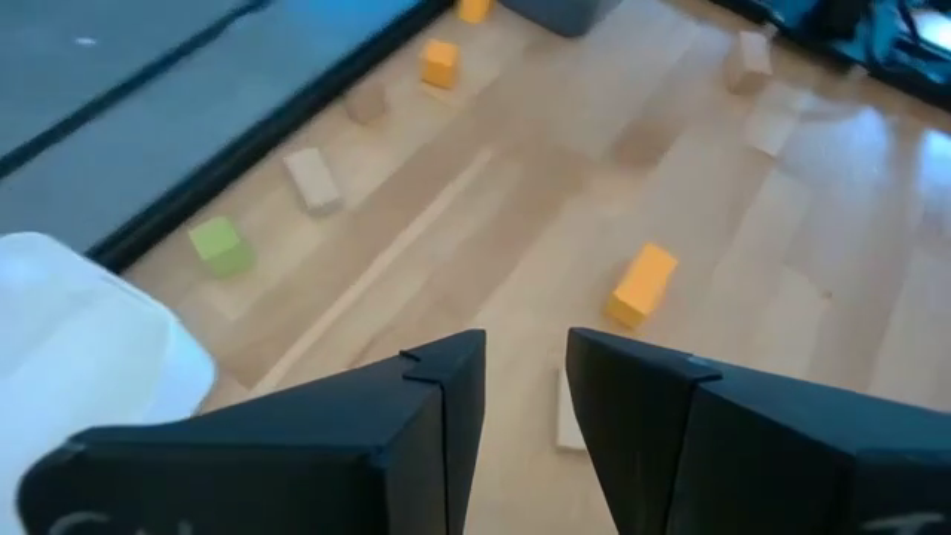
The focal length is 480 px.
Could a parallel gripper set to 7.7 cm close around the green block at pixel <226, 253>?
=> Yes
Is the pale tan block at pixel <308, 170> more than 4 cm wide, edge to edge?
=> No
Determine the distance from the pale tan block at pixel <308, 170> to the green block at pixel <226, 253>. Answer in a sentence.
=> The estimated distance from the green block at pixel <226, 253> to the pale tan block at pixel <308, 170> is 10.1 cm.
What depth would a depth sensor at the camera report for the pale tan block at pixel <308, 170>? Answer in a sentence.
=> Relative to the camera, the pale tan block at pixel <308, 170> sits at a depth of 41.6 cm.
